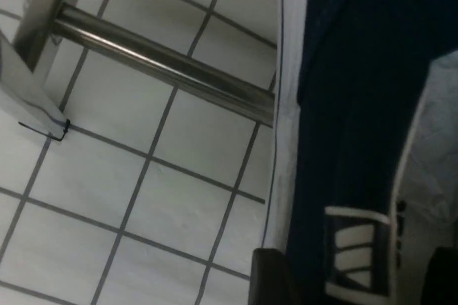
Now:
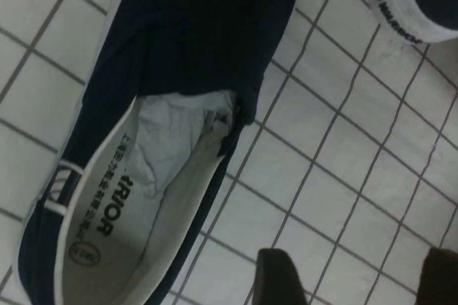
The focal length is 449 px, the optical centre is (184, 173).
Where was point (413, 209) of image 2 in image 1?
out of view
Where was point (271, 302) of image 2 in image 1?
on the gripper
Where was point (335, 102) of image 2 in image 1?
out of view
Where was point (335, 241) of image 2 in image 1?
out of view
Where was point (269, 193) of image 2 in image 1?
out of view
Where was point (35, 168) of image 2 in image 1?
out of view
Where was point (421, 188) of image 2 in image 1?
out of view
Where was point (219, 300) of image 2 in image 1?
out of view
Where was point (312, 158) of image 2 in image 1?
out of view
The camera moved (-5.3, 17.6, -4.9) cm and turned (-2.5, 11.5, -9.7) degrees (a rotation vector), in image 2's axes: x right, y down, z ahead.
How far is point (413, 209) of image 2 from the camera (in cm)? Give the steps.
Same point in image 1: out of view, so can't triangulate
Depth: about 34.9 cm
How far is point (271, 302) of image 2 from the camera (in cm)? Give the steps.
Same point in image 1: it moves with the camera, so can't triangulate
Depth: about 9.3 cm
